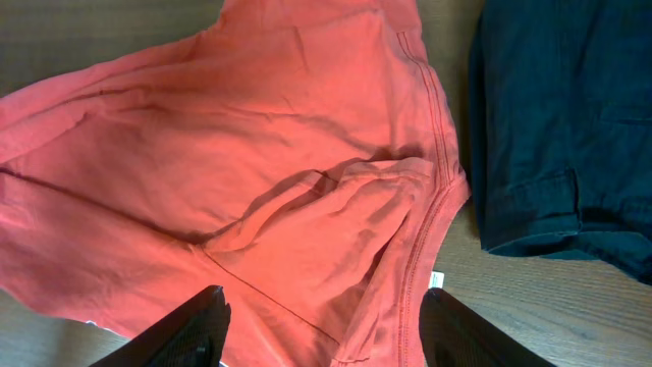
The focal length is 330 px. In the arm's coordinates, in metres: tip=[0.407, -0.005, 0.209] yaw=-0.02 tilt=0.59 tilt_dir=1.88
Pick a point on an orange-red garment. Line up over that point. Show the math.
Orange-red garment: at (231, 161)
Where the gripper would land: (371, 251)
Gap right in the image ≈ -0.142 m
Gap up in the image ≈ 0.085 m
Image right, in the arm's axes = (cos(yaw), sin(yaw)) = (cos(-0.02), sin(-0.02)) = (1.000, -0.020)
Image up, in the arm's axes = (-sin(yaw), cos(yaw)) = (0.020, 1.000)
Move = gap right * image right + gap up * image up = -0.142 * (1.000, -0.020) + 0.085 * (0.020, 1.000) = (-0.140, 0.088) m
Goal = tip + move = (0.407, -0.005) + (-0.140, 0.088) = (0.267, 0.083) m
Length of the move = sqrt((-0.140)^2 + 0.088^2) = 0.165 m
Lined up already (within 0.02 m)? 0.165 >= 0.02, so no
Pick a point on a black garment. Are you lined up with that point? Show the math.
Black garment: at (560, 67)
Where the gripper would land: (371, 251)
Gap right in the image ≈ 0.137 m
Gap up in the image ≈ 0.134 m
Image right, in the arm's axes = (cos(yaw), sin(yaw)) = (cos(-0.02), sin(-0.02)) = (1.000, -0.020)
Image up, in the arm's axes = (-sin(yaw), cos(yaw)) = (0.020, 1.000)
Move = gap right * image right + gap up * image up = 0.137 * (1.000, -0.020) + 0.134 * (0.020, 1.000) = (0.140, 0.131) m
Goal = tip + move = (0.407, -0.005) + (0.140, 0.131) = (0.547, 0.126) m
Length of the move = sqrt(0.140^2 + 0.131^2) = 0.192 m
Lined up (within 0.02 m)? 0.192 >= 0.02, so no
